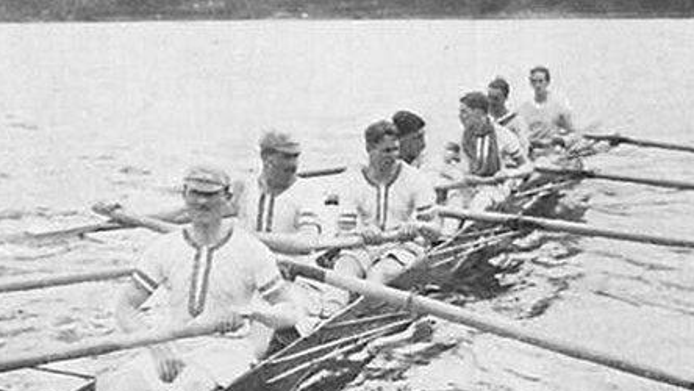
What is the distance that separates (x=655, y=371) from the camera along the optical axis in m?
6.05

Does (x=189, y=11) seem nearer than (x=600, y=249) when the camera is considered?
No

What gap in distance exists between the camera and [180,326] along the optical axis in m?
5.45

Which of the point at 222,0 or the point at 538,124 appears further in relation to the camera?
the point at 222,0

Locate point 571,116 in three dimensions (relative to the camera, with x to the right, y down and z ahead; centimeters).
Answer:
(297, -104, 1458)

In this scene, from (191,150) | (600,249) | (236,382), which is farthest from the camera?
(191,150)

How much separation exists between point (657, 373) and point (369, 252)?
2914mm

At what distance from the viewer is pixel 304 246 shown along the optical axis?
23.4 feet

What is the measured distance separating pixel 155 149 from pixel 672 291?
15.0 metres

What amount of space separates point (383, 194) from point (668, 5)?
140 feet

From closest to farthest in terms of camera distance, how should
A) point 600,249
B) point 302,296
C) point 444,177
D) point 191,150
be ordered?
1. point 302,296
2. point 444,177
3. point 600,249
4. point 191,150

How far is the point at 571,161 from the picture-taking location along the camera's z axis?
1398cm

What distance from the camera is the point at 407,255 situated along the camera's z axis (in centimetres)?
854

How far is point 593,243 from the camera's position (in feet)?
45.9

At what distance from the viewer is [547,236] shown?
46.2 ft

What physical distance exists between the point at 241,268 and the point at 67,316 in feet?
16.1

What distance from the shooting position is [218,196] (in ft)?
18.4

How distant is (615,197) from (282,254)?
10.5 m

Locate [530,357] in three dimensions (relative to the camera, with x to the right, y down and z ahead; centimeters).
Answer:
(152, 134, 905)

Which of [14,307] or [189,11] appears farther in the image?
[189,11]

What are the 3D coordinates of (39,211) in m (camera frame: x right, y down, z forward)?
(-4.46, 0.24, 15.95)

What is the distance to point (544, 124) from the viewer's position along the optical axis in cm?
1457

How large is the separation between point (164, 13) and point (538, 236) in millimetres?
56284
